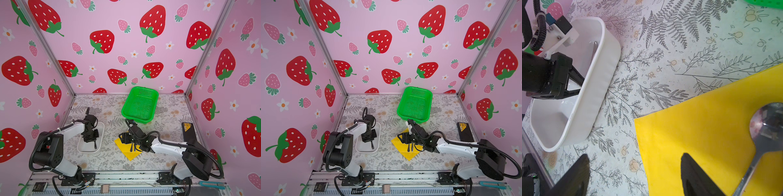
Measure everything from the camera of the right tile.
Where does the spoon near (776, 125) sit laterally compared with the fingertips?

Close to 13.0 cm right.

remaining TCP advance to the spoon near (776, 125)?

The spoon near (776, 125) is 3.3 cm ahead.

